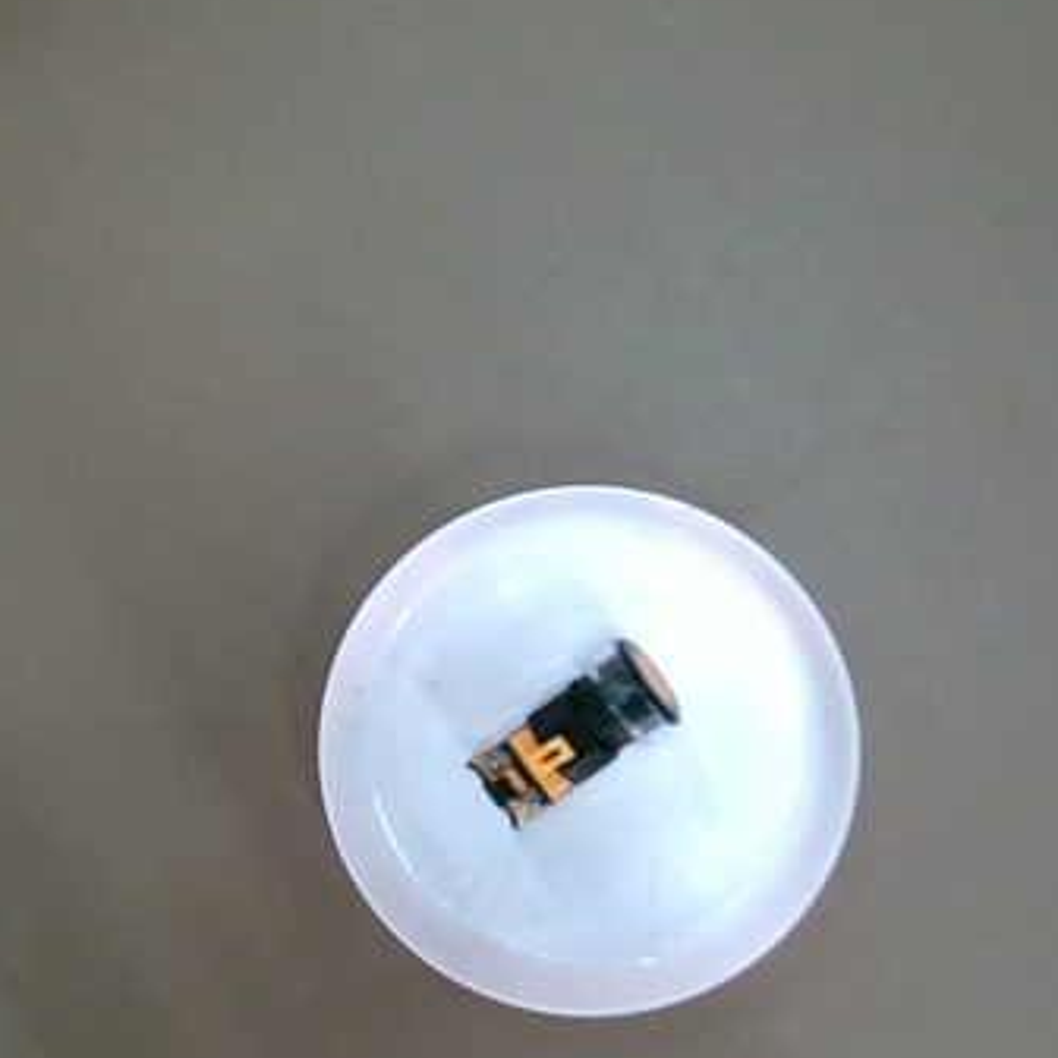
> Edge to edge, how wide is the orange switch? A rough figure will do. Tell me briefly.
The real width of the orange switch is roughly 3 cm.
> Please tell me how long the orange switch is. A rough figure will do. Tell me briefly.
Measured along its longest side, the orange switch is about 7 cm.
